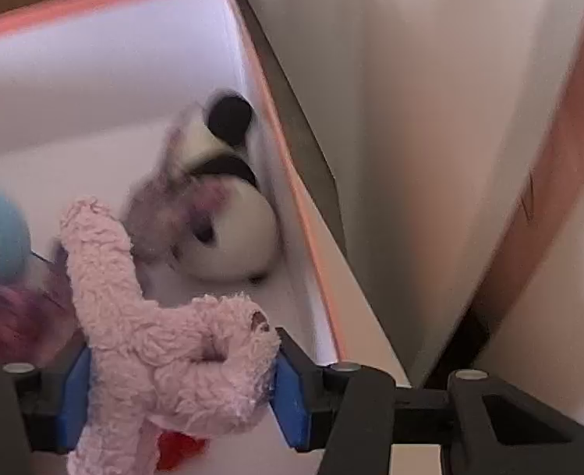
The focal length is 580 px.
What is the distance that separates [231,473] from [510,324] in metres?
0.164

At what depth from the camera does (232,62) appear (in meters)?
0.379

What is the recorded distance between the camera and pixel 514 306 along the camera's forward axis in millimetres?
291

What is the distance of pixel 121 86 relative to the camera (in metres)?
0.373

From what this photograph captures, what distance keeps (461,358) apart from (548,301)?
0.390 feet

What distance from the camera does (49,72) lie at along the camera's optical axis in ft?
1.152

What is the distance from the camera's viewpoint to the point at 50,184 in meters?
0.362

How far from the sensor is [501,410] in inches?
3.52

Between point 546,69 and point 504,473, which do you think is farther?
point 546,69

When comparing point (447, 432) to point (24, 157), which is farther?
point (24, 157)

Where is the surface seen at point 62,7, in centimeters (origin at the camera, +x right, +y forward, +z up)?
(-14.0, 32.3, 14.6)

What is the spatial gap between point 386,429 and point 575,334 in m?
0.194

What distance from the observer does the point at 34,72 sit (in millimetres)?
347

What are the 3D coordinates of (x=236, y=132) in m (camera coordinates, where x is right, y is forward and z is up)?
(-0.029, 0.302, 0.055)

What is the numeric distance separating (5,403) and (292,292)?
0.212 meters

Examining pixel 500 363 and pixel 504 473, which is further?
pixel 500 363

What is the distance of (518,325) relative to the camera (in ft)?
0.943

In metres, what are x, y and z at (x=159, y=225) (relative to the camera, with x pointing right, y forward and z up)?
(-0.060, 0.260, 0.005)

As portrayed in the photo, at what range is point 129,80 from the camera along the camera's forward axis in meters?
0.371

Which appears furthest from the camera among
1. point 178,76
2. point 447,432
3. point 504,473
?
point 178,76

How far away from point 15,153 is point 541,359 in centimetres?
36.6

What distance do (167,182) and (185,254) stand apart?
36 mm

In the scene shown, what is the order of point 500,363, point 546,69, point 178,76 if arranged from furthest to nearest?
point 178,76 → point 500,363 → point 546,69
